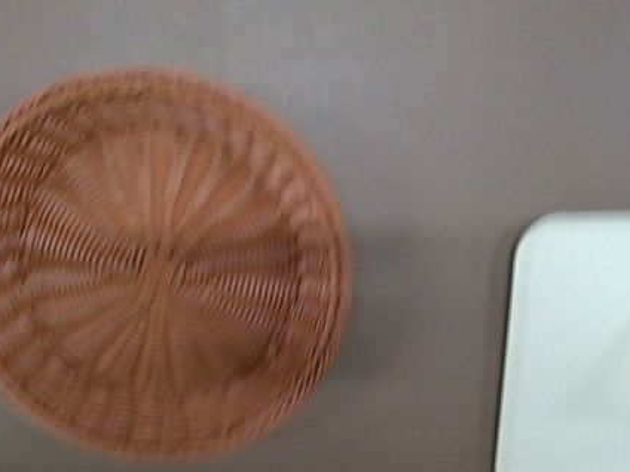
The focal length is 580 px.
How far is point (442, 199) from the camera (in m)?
0.464
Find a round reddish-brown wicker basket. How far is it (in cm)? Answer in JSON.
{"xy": [149, 253], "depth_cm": 45.2}
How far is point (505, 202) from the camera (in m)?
0.467
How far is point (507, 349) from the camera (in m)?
0.500
